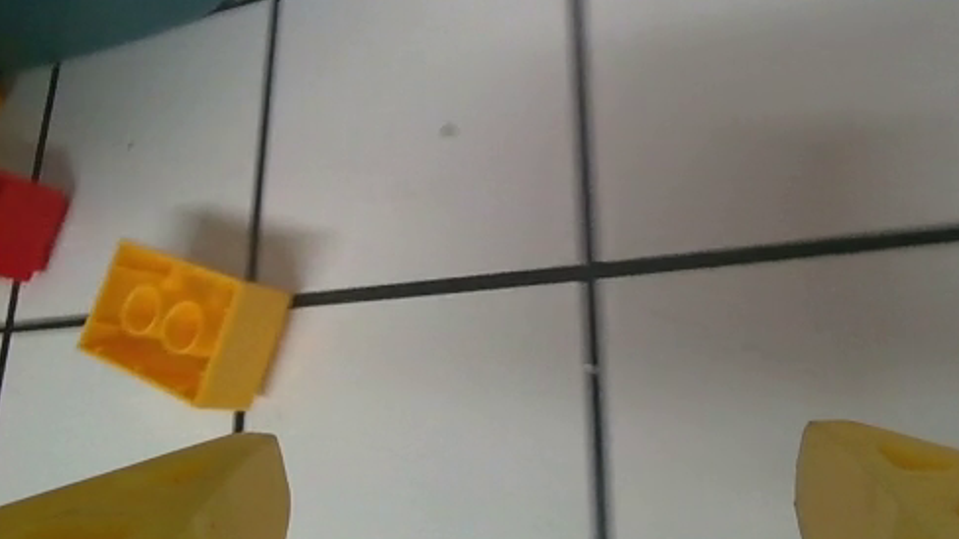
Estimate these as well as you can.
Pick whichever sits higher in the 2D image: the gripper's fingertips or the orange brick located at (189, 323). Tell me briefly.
The orange brick located at (189, 323) is higher in the 2D image.
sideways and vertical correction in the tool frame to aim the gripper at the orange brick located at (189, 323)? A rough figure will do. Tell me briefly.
Shift 9 centimeters to the left and 5 centimeters down.
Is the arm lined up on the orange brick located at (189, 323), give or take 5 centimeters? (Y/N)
N
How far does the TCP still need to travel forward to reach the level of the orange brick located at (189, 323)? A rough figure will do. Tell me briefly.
Looks like 9 centimeters.
